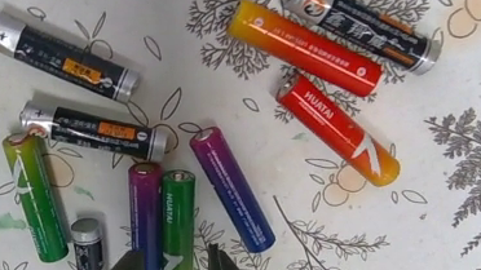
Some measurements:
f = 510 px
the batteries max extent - 4.3 cm.
